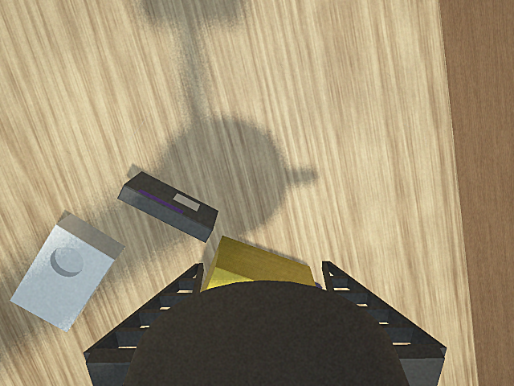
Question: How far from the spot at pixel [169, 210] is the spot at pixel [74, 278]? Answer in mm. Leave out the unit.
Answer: 93

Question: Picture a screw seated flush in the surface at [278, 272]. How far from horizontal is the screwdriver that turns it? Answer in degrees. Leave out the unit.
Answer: 0

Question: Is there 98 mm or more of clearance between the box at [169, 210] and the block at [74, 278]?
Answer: No.

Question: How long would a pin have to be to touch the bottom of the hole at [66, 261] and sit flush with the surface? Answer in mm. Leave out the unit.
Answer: 7

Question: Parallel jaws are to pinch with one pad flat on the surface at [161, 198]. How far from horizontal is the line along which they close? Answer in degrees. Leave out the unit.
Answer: 0

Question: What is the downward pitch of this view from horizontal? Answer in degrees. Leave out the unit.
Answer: 75

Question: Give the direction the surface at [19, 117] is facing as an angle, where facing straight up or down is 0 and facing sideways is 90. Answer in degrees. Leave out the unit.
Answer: 0

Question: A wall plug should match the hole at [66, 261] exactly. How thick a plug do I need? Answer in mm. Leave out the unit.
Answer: 23

